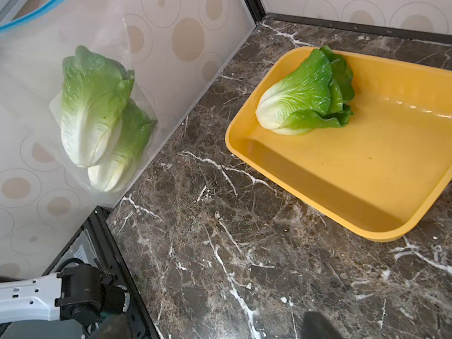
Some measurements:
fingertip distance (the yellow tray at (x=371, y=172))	16.7 inches
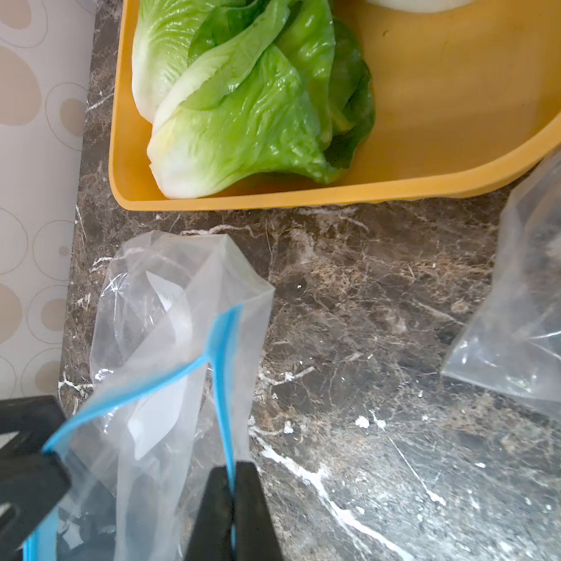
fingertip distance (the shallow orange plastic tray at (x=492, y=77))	9.6 inches
